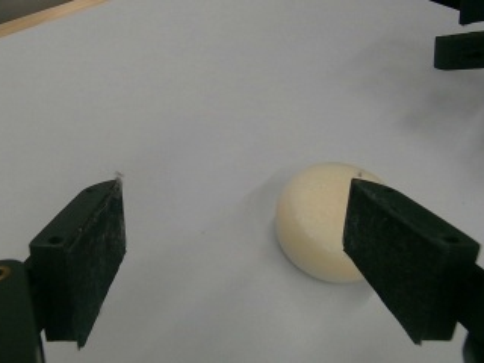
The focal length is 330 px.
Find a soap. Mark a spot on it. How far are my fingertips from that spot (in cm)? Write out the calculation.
Where the fingertips would meet: pixel (229, 203), depth ≈ 11.4 cm
Soap: pixel (313, 200), depth ≈ 17.5 cm
Ahead = object depth − fingertip depth = 17.5 − 11.4 = 6.1 cm
Right of the fingertips ≈ 5.0 cm
Down from the fingertips ≈ 0.2 cm
Distance = √(ahead² + right² + down²) = √(6.1² + 5.0² + 0.2²) = 7.9 cm
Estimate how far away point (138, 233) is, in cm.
20.1
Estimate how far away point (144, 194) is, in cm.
21.9
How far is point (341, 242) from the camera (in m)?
0.163
